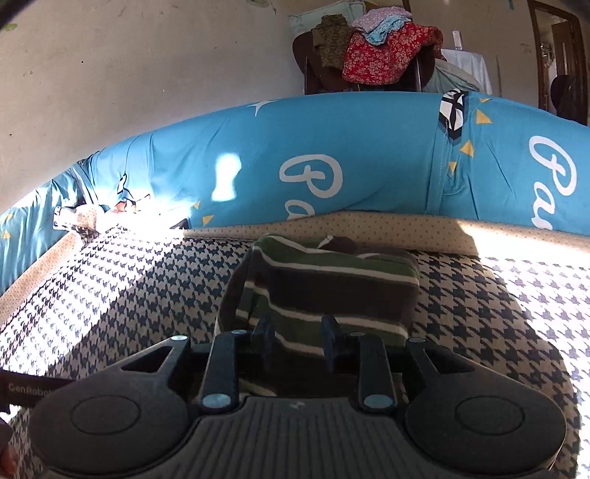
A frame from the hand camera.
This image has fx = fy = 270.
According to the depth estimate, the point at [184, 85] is 765 mm from the camera.
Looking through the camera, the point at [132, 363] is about 67 mm away.
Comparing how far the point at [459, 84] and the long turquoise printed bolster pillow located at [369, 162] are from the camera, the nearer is the long turquoise printed bolster pillow located at [369, 162].
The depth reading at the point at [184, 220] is 401 mm.
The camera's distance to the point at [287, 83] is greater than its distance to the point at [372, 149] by 892 mm.
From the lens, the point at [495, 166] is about 242 mm away.
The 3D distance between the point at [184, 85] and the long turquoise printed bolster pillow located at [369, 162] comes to 824 mm.
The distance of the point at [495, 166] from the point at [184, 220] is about 434 mm.
